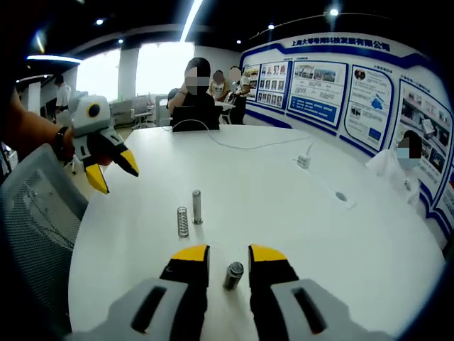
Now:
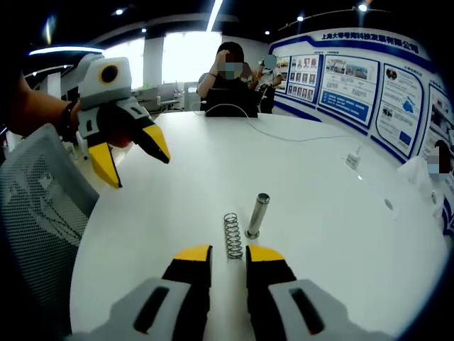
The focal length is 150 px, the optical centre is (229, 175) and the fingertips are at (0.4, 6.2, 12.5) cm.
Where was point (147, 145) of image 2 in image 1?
[124, 164]
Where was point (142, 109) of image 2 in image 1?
[118, 136]
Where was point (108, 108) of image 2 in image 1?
[94, 136]
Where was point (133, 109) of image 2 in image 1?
[112, 136]
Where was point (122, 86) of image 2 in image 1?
[103, 119]
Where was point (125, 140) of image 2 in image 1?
[108, 161]
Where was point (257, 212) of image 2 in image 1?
[195, 204]
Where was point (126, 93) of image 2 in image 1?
[106, 124]
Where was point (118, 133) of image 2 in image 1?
[103, 156]
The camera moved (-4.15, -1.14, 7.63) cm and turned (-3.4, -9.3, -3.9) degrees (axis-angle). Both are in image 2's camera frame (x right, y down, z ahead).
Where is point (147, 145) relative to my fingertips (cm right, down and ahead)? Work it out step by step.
In image 1: (124, 164)
Lens distortion: too large to triangulate
Estimated depth ≈ 13.4 cm
Right of the camera ≈ -8.2 cm
Down from the camera ≈ -3.1 cm
Offset = (right, down, depth) - fingertips = (-8.2, -3.1, 13.4) - (0.4, 6.2, 12.5) = (-8.6, -9.3, 0.9) cm
Between the fingers? no
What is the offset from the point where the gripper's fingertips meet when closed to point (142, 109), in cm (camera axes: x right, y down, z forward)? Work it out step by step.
In image 1: (118, 136)
Lens distortion: large, but it has little effect on this depth
Corrected for the turn = (118, 136) rotated by (3.4, 9.3, 3.9) degrees = (153, 124)
Disparity in y = 124 - 109 = 15 px
Pixels from centre = 124 - 175 = -51 px
Depth = (focal length · move down - pixels from centre · move ahead) / disparity = (150 · (-1.14) - (-51) · 7.63) / 15 = (-171 - (-389.13)) / 15 = 218.13 / 15 = 14.5 cm
Right of the camera ≈ -10.4 cm
Down from the camera ≈ -8.0 cm
Offset = (right, down, depth) - fingertips = (-10.4, -8.0, 14.5) - (0.4, 6.2, 12.5) = (-10.8, -14.2, 2.0) cm
Between the fingers? no
